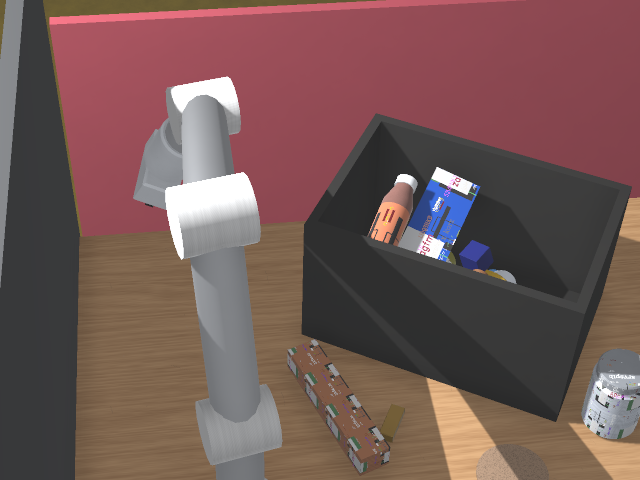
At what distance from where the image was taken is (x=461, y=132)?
211.4 centimetres

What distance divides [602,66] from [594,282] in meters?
0.636

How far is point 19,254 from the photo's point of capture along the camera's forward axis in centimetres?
120.3

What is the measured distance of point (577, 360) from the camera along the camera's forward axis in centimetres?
169.9

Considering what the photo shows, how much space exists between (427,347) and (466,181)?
0.249 m

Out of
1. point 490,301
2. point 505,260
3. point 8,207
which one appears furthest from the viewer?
point 505,260

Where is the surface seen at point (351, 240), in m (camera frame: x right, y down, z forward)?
(0.041, 0.001, 1.579)

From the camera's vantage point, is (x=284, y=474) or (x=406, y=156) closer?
(x=284, y=474)

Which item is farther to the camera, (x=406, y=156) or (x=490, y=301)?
(x=406, y=156)

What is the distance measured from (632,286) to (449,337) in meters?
0.372

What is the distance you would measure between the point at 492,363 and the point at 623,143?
2.379ft

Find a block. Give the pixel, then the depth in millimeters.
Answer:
[476,256], 1641 millimeters

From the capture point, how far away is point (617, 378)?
1565 mm

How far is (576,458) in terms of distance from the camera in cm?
160.8

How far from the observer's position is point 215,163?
1.323 meters

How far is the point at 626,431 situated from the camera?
1.618m

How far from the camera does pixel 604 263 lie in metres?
1.581

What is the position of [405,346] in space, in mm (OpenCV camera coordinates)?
(118, 147, 1674)
